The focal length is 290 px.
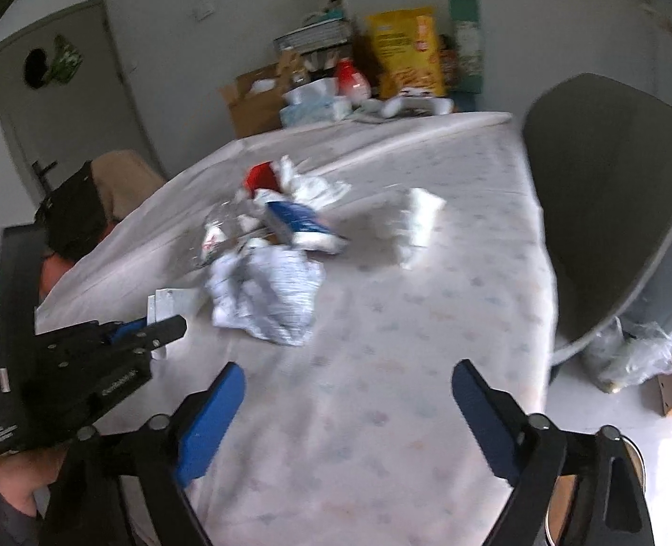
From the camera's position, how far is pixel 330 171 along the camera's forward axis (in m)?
0.382

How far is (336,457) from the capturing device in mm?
131

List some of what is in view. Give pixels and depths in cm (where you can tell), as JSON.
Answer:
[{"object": "grey chair", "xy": [606, 214]}, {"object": "package", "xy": [171, 302], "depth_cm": 21.5}, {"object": "crumpled paper", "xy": [266, 295], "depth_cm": 17.5}]

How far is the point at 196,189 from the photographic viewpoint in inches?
18.87

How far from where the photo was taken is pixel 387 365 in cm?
16.6

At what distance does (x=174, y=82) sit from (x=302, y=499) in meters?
1.740

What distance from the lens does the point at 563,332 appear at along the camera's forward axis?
16.24 inches

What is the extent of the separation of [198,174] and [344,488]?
1.991 ft

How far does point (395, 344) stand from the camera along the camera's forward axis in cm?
17.5

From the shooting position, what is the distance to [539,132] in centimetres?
49.5

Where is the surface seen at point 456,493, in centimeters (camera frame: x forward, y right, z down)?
(10.2, 5.7, 10.7)

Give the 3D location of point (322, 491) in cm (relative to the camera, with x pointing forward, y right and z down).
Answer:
(11.7, -0.8, 11.1)

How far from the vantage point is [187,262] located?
30.1 cm

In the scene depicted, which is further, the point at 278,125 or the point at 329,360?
the point at 278,125

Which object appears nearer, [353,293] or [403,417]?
[403,417]

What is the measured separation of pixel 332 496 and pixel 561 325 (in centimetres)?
53.0

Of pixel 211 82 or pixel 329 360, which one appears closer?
pixel 329 360

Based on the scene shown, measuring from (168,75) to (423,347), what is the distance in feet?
5.714
